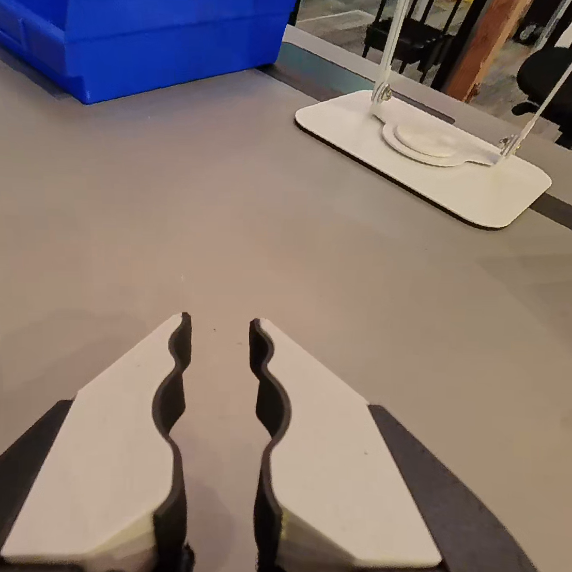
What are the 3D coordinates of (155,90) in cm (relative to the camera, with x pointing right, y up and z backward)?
(-13.5, 18.7, -44.2)

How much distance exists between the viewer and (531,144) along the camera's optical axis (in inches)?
21.88

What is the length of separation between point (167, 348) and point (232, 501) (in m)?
0.094

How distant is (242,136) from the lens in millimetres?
413

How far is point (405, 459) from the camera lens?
8.0 cm

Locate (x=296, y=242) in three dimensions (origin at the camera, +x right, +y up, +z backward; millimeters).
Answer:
(4, 27, -313)

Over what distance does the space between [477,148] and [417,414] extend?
35.2 centimetres

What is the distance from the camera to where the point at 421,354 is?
25.9cm

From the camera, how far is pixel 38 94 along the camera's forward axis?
0.380 metres

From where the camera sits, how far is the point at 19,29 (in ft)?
1.216

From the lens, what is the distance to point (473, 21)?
1839 millimetres

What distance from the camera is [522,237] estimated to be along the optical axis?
0.392 meters

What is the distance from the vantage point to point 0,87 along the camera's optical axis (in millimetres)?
374

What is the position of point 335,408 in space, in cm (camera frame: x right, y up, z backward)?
(1.0, -2.8, -9.2)
